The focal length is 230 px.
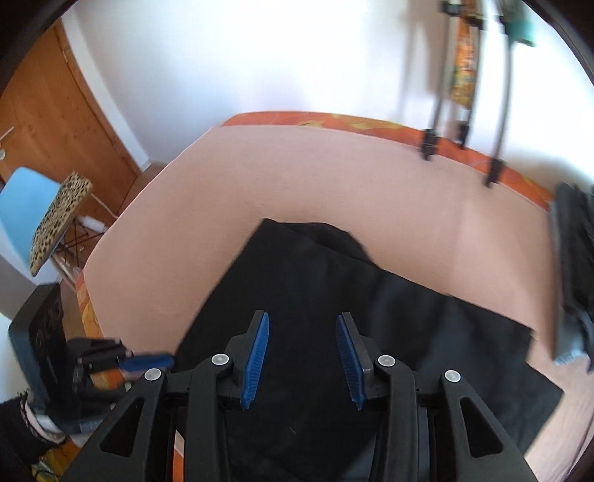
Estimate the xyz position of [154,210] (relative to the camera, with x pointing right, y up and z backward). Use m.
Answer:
(-0.271, 0.092, -0.360)

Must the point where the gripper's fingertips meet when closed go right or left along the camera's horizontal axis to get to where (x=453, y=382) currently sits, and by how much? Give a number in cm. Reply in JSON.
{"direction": "right", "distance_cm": 5.2}

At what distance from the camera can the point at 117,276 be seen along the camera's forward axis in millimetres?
291

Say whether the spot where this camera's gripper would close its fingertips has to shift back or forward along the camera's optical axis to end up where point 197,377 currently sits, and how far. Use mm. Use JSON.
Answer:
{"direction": "back", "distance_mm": 63}

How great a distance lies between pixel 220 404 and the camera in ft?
0.197

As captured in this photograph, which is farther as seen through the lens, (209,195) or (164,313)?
(209,195)

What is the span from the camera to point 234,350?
0.278 feet

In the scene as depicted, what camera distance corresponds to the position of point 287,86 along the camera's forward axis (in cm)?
38.7

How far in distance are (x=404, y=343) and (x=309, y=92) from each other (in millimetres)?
463

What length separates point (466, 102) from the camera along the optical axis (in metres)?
0.219

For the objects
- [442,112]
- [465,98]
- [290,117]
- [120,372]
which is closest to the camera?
[120,372]

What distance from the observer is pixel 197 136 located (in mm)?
719

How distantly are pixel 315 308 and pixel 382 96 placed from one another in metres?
0.370

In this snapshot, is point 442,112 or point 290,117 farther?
point 290,117

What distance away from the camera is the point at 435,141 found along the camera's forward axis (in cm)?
24.7

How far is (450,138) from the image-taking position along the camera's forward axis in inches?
11.86

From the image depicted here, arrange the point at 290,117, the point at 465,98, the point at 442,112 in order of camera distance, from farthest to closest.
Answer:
the point at 290,117
the point at 442,112
the point at 465,98

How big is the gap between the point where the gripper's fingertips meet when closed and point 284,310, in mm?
64

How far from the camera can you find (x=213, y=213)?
0.308 meters

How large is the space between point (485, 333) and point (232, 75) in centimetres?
66.2

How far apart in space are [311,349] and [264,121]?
1.551 ft

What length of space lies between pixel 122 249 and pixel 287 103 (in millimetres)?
449

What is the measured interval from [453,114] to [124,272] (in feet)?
1.954

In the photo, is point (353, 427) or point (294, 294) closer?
point (353, 427)

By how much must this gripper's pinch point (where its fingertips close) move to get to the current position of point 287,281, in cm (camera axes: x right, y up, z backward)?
(-1.2, 1.8, -7.3)

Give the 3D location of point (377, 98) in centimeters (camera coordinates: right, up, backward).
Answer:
(13.5, 28.4, -32.0)

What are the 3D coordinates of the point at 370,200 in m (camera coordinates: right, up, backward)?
(0.083, 0.070, -0.261)
